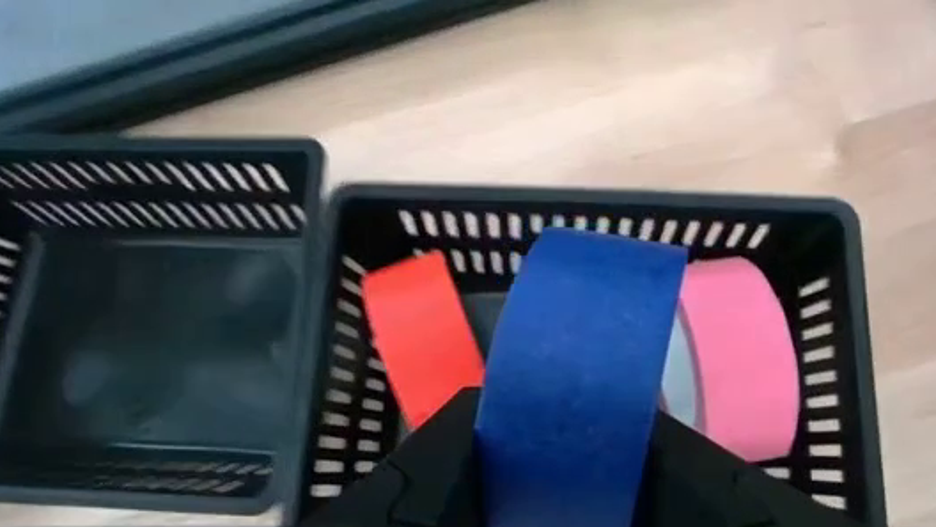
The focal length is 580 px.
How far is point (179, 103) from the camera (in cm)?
24.3
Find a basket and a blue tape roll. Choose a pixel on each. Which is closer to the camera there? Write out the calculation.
Basket: pixel (132, 284), depth ≈ 22.7 cm
Blue tape roll: pixel (580, 339), depth ≈ 8.1 cm
Depths: 8.1 < 22.7
Answer: blue tape roll
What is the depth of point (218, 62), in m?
0.231
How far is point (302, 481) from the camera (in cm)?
15.6
